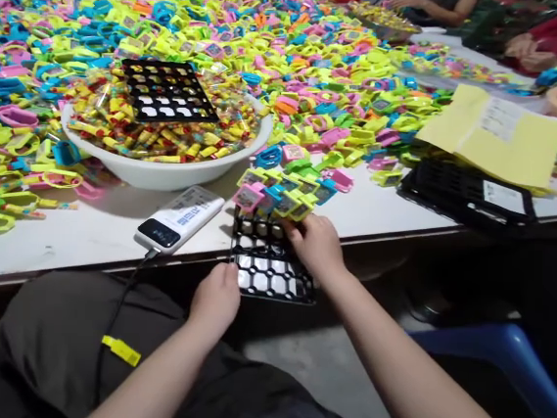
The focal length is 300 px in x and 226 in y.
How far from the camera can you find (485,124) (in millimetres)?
757

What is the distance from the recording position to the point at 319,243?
473 millimetres

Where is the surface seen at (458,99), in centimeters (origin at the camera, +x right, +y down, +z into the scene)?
(40.6, -34.0, 76.6)

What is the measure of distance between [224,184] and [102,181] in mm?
231

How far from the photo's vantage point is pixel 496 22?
2.993 metres

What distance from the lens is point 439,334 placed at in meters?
1.149

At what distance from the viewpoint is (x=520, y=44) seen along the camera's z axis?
1.339m

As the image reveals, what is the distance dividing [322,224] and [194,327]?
0.242m

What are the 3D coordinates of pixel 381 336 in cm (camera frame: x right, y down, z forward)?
(9.7, 16.8, 41.2)

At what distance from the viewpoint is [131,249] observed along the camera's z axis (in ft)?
1.387

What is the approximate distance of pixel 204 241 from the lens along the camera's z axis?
488 mm

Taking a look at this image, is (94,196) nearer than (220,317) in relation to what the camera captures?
No

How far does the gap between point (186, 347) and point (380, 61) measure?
1031 millimetres

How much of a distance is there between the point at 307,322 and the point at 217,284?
2.263 ft

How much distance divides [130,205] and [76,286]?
18.2 cm

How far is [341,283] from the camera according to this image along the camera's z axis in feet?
1.451

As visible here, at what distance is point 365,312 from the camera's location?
0.421m

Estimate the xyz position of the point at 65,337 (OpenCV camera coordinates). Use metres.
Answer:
(-0.218, 0.175, 0.319)

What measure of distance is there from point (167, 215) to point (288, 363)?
0.751m
